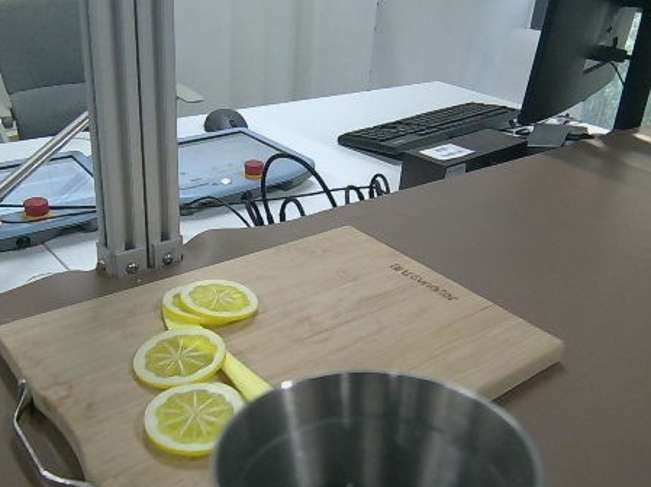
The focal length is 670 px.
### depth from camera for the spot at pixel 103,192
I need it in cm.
52.3 cm or so.

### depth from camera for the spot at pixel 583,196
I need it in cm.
81.0 cm or so.

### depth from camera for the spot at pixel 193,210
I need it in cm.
91.0 cm or so.

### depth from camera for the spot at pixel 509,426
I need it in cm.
22.9 cm or so.

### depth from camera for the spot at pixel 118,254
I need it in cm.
53.7 cm or so.

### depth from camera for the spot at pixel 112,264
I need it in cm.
54.1 cm or so.

